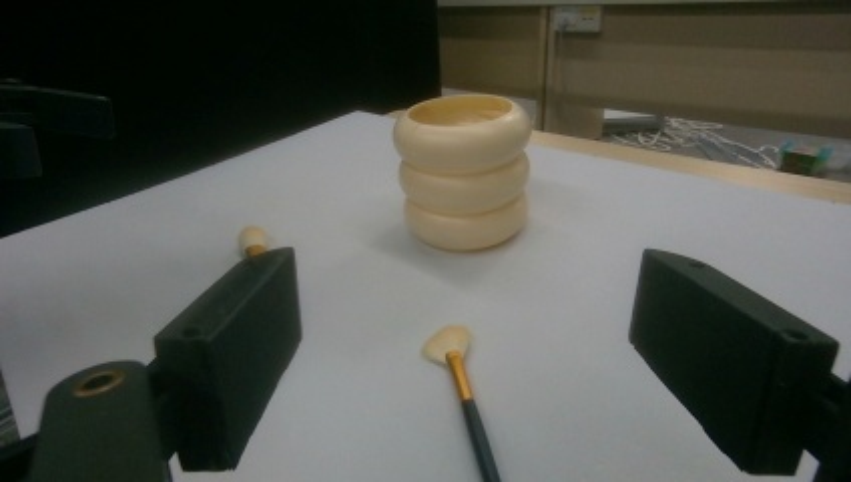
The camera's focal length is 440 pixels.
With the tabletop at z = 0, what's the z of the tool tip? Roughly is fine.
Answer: 123 mm
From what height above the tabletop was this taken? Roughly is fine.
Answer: 189 mm
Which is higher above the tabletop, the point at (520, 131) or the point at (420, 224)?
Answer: the point at (520, 131)
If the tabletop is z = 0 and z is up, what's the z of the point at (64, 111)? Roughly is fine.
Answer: 137 mm
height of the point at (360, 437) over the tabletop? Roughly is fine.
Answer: 0 mm
